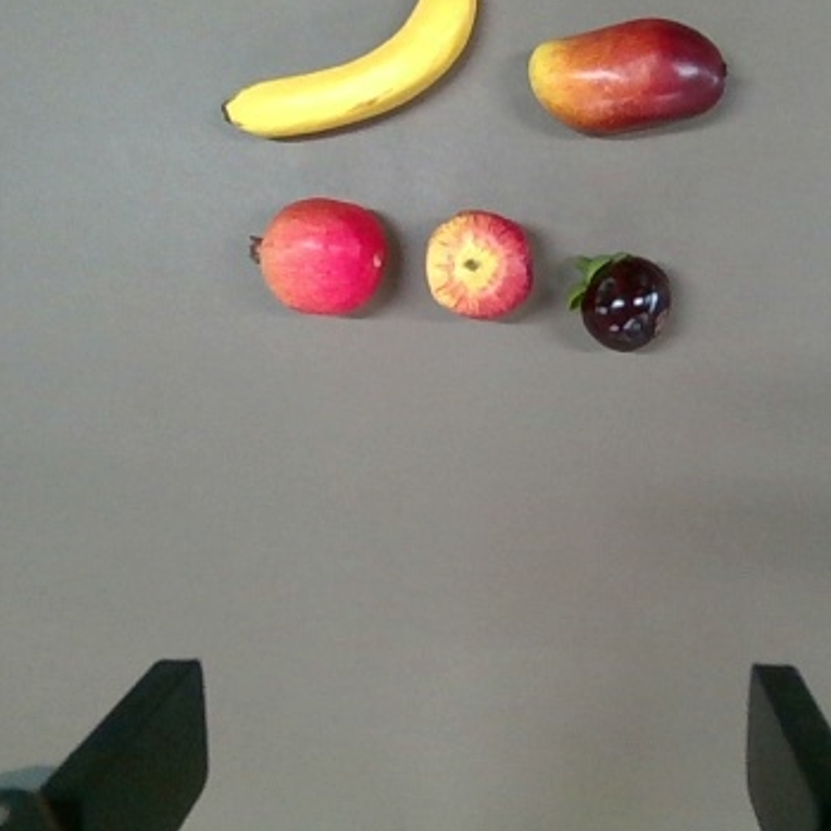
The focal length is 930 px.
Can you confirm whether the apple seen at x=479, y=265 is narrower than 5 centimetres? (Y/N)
N

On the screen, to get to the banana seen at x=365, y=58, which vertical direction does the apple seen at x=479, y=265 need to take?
up

